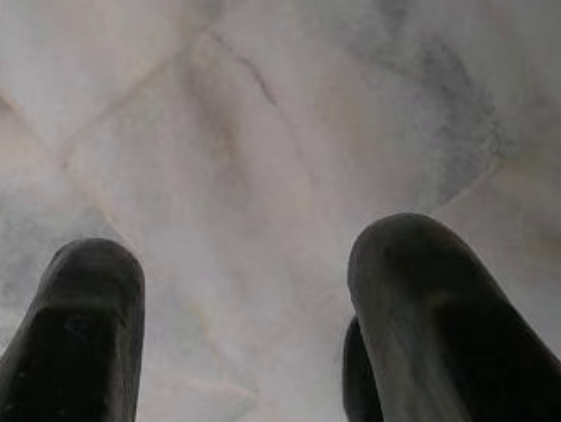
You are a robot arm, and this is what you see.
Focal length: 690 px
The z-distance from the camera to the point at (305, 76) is 68 centimetres.
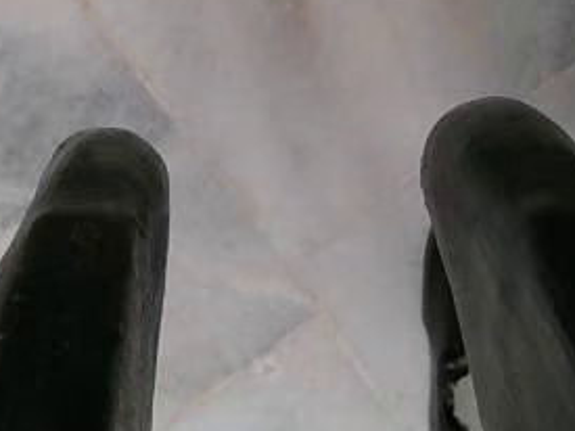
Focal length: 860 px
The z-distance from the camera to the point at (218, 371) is 69 centimetres.
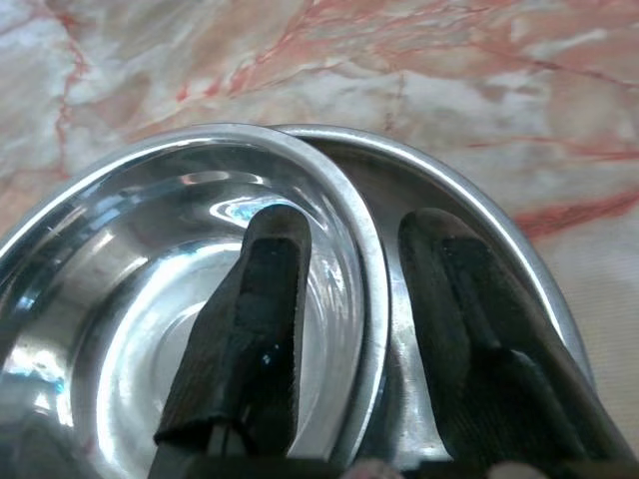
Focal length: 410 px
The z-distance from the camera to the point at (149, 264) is 16 centimetres.
